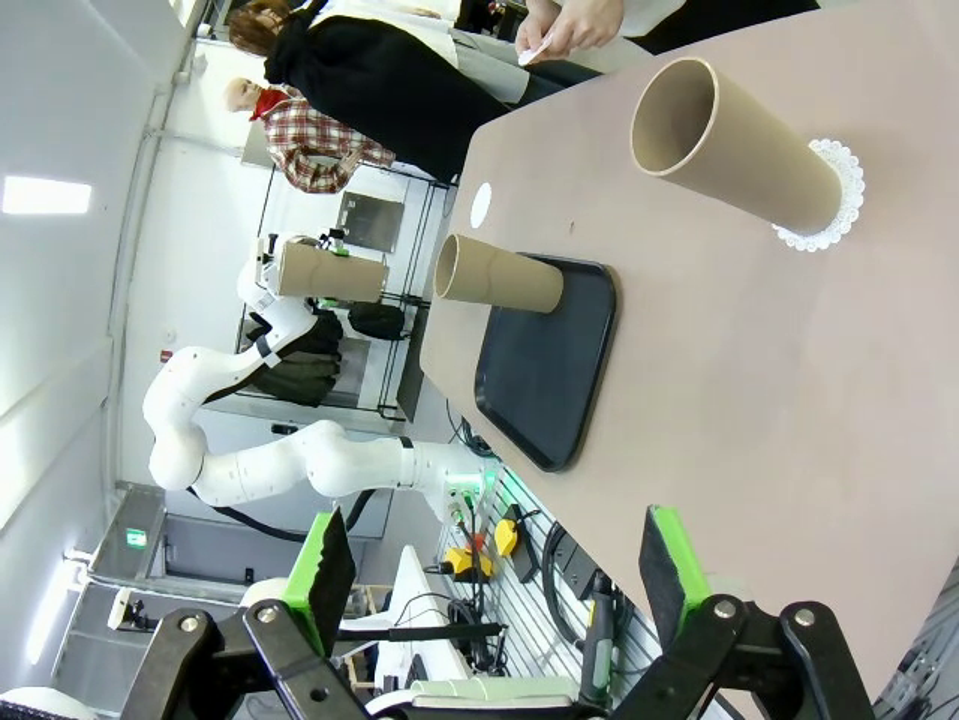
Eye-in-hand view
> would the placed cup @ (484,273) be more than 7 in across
no
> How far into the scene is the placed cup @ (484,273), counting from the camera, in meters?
About 0.661 m from the camera.
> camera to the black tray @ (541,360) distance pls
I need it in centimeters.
That's 74.5 cm.
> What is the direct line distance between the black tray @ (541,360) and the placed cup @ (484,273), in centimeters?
It's about 15.6 cm.
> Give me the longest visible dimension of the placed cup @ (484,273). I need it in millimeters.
174 mm or so.
